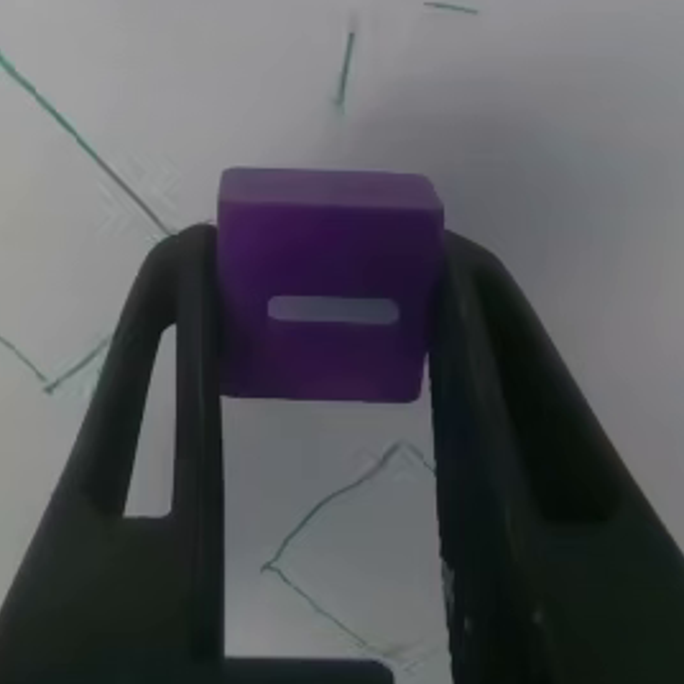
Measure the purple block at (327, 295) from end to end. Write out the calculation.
True size: about 3.2 cm
Edges: (325, 400), (331, 173)
Size in pixels = sqrt((331 - 325)^2 + (400 - 173)^2) = 227 px
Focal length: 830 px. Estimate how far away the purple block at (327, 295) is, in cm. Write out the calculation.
Depth = focal length * true size / size in pixels = 830 * 3.2 / 227 = 11.7 cm
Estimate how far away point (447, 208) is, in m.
0.153
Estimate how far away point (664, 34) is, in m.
0.138
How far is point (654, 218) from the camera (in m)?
0.153
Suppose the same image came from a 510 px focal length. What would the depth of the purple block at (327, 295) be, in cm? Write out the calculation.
Depth = focal length * true size / size in pixels = 510 * 3.2 / 227 = 7.2 cm
